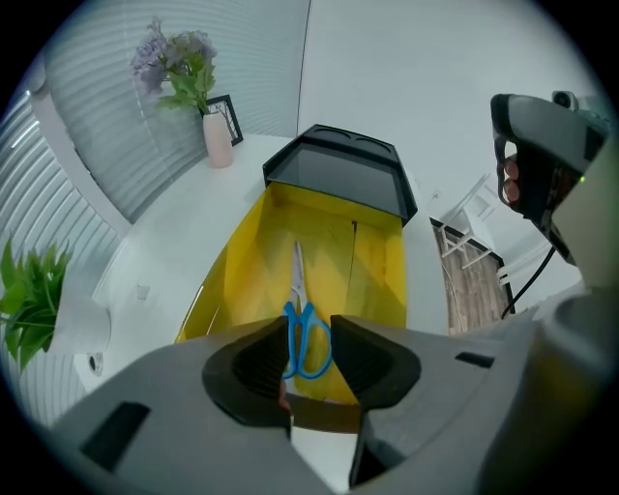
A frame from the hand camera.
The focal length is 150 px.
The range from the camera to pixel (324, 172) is 208 mm.
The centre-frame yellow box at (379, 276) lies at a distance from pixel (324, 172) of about 171 mm.
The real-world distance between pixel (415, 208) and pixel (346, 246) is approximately 103 mm.
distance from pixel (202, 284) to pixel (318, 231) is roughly 158 mm
